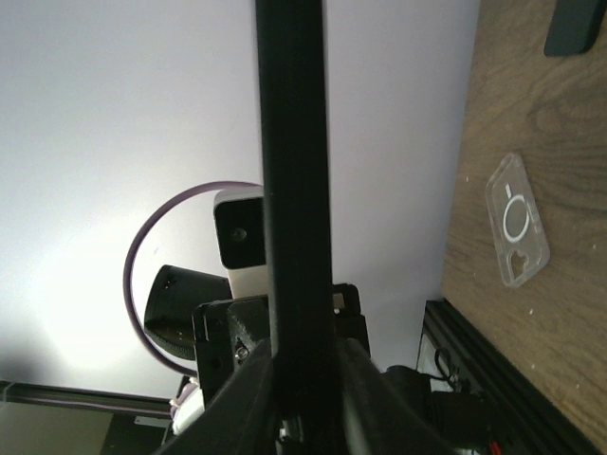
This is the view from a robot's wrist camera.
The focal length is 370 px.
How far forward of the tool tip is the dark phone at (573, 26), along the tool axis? approximately 12.9 inches
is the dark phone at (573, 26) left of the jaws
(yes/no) no
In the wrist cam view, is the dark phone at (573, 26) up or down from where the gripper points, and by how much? 3.8 inches up
